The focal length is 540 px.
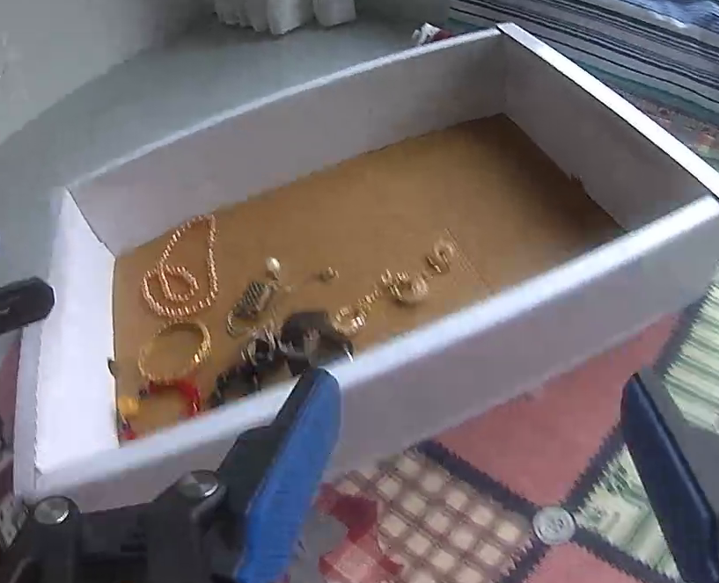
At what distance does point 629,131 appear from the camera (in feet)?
1.156

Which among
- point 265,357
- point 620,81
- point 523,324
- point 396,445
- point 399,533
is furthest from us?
point 620,81

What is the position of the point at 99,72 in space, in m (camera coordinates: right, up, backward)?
(-0.546, 0.409, -0.938)

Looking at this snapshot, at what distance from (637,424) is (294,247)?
40.2 cm

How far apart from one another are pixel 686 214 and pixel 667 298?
0.073 meters

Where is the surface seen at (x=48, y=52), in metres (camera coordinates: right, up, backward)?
(-0.625, 0.421, -0.846)

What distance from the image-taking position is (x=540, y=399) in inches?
13.40

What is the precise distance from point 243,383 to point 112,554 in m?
0.319

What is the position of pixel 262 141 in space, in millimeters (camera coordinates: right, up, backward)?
(-95, 139, -497)

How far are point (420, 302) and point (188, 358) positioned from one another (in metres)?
0.191

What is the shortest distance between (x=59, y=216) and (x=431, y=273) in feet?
1.083

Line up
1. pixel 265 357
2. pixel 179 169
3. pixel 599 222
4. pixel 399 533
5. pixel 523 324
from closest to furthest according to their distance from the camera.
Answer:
pixel 523 324 < pixel 399 533 < pixel 265 357 < pixel 599 222 < pixel 179 169

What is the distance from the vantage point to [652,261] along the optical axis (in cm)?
28.8

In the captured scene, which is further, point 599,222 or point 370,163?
point 370,163

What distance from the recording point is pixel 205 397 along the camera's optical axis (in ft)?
1.293

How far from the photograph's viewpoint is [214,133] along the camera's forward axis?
47.2 cm

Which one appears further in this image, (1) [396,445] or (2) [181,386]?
(2) [181,386]

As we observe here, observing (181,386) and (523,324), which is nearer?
(523,324)

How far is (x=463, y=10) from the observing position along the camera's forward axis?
2.120 feet

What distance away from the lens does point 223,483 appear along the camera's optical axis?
0.085m

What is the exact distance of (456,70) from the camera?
1.639 feet

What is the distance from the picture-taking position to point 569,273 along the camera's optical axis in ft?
0.911

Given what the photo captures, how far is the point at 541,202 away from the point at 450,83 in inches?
6.28
